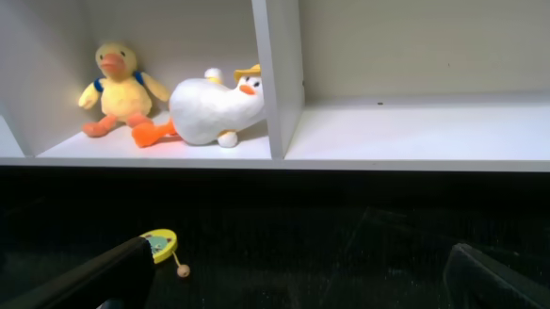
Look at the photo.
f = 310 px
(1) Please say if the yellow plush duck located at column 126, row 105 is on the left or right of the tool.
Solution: left
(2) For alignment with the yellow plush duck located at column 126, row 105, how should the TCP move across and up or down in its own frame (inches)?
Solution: left 9.6 inches, then down 2.7 inches
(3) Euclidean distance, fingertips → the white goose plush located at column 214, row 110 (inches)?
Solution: 10.3 inches
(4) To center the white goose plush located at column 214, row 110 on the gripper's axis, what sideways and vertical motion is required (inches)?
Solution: left 3.8 inches, then down 1.8 inches
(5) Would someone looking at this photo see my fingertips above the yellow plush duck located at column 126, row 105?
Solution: no
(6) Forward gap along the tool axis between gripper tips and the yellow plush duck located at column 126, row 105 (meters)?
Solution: 0.321 meters
